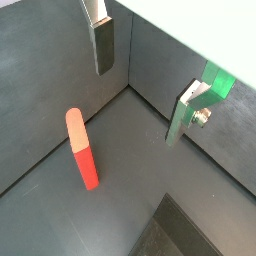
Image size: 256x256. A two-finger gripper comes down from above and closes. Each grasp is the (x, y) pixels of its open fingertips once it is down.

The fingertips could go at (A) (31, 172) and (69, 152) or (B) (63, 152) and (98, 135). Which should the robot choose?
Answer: B

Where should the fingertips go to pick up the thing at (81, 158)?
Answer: [[66, 149], [94, 136]]

